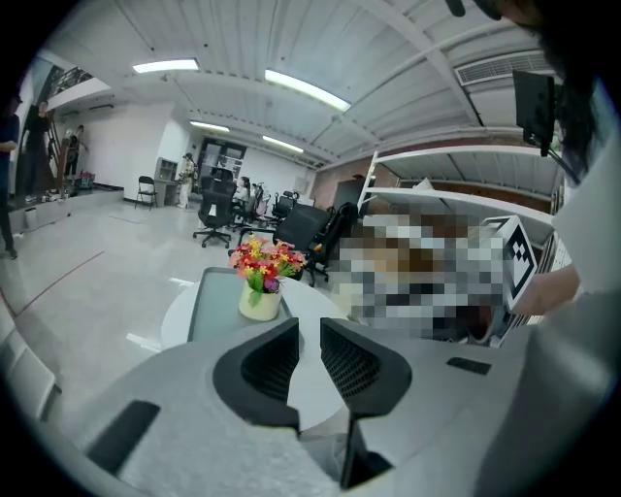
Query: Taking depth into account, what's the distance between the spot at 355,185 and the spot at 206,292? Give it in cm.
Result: 265.6 cm.
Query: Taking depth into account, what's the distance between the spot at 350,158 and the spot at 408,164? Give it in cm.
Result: 255.1 cm.
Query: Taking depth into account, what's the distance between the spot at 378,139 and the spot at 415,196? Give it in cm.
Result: 233.7 cm.
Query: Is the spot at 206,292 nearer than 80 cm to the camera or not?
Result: Yes.
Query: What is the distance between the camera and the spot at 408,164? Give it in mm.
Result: 1414 mm.
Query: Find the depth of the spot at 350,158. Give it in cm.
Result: 353.9 cm.
